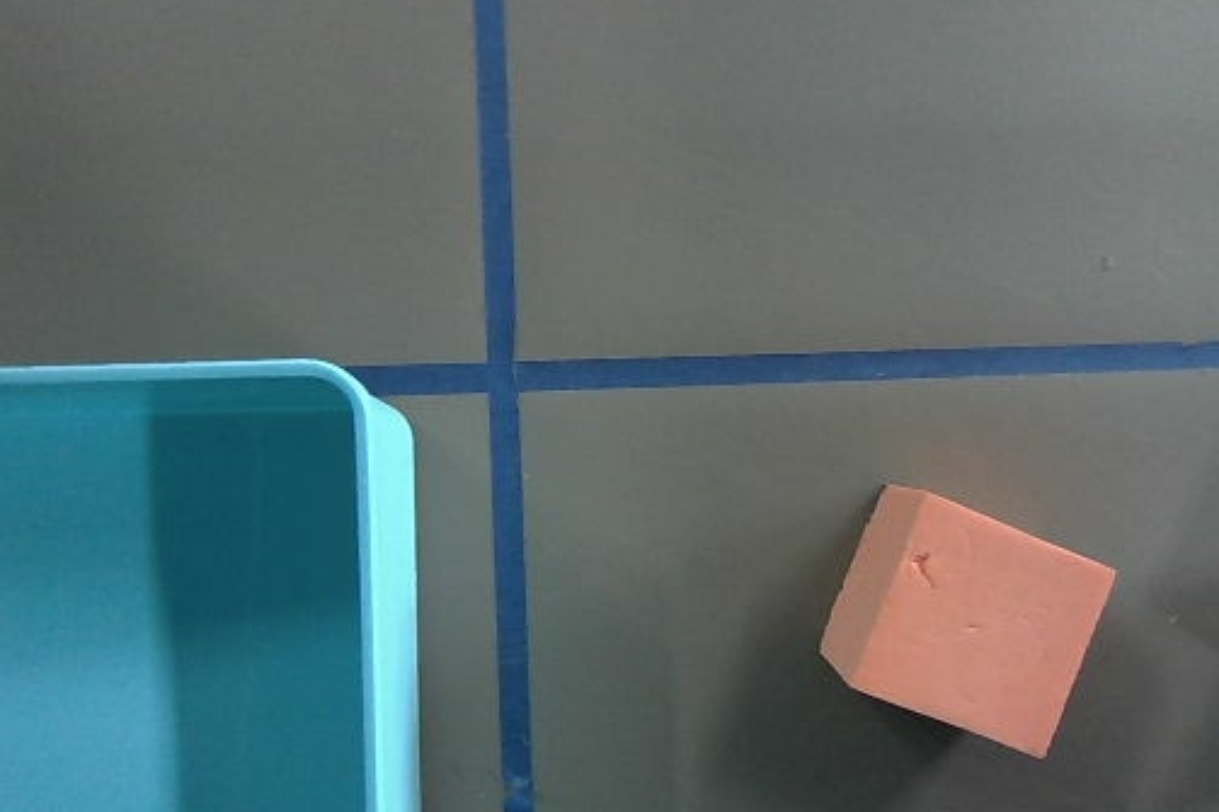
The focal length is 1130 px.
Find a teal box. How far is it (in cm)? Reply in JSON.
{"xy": [199, 534], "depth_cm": 35.3}
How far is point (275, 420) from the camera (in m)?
0.35
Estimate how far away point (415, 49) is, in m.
0.36
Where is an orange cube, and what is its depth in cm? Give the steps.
Pixel: (963, 619)
Edge pixels: (849, 574), (1080, 664)
Size in pixels = sqrt((1080 - 849)^2 + (664 - 574)^2) = 248 px
Real size ≈ 7.6 cm
Distance from the camera = focal length * real size / size in pixels = 1130 * 7.6 / 248 = 34.6 cm
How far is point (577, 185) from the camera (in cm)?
36.8
